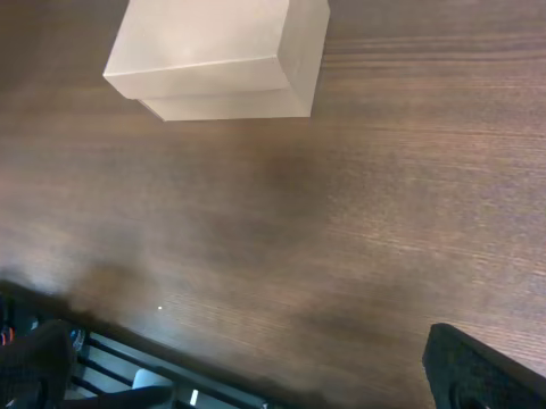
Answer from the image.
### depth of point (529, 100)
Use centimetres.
around 31 centimetres

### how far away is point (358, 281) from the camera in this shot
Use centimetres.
around 32 centimetres

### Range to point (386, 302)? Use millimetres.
around 304 millimetres

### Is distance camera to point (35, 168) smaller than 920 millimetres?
yes

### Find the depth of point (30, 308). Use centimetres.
around 41 centimetres

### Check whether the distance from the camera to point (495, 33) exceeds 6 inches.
yes

